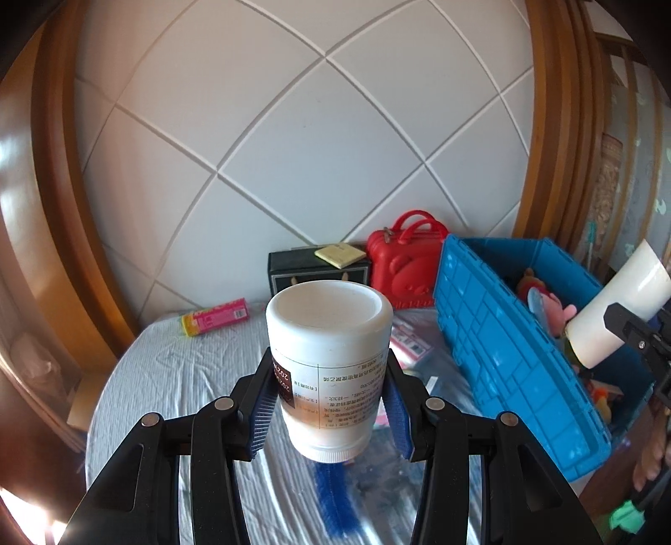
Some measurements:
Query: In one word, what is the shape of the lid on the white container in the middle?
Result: Round
Query: What's the camera depth reading for the surface at (243,331)?
Result: 73.3 cm
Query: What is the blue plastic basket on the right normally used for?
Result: It is used for storing and carrying things.
Query: What's the range from the camera to the black box seen at (310,272)?
Result: 67.6 cm
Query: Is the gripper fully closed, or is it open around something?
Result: Open around something
Query: How far from the camera would you say the white plastic jar seen at (329,357) is?
Result: 8.1 cm
Query: Out of the red case seen at (403,260) and the crate seen at (503,357), which one is the farther away?
Result: the red case
